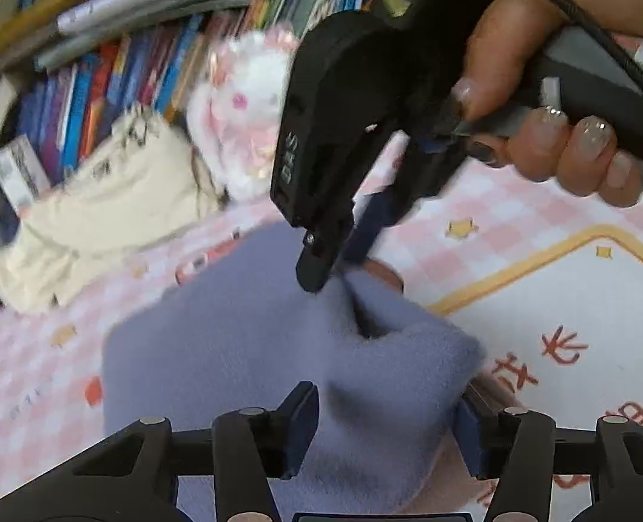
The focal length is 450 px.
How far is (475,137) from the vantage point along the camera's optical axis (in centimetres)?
15.2

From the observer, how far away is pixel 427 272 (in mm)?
316

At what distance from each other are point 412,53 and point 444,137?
44mm

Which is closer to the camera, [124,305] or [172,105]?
[124,305]

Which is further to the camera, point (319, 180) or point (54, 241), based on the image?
point (54, 241)

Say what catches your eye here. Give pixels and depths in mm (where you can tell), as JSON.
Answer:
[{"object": "lilac fleece cloth", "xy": [238, 337]}, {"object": "cream bag", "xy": [128, 191], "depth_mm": 508}, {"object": "bookshelf", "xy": [141, 16], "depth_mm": 451}, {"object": "pink checked mat", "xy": [595, 325], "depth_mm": 230}]

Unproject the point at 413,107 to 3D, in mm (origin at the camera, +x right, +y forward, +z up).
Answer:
(31, 150, 54)

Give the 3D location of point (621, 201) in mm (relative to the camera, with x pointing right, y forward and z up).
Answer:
(95, 121, 20)

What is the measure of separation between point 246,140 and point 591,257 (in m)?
0.346

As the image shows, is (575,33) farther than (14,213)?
No

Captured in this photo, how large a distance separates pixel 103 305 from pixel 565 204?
0.452 m

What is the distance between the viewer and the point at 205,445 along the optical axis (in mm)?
95

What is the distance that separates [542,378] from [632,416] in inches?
2.19

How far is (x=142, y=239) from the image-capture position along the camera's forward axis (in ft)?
1.613

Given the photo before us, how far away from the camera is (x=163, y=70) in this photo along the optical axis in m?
0.530

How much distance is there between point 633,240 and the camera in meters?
0.269

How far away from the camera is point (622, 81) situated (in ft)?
0.328

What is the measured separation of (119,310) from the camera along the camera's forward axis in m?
0.419
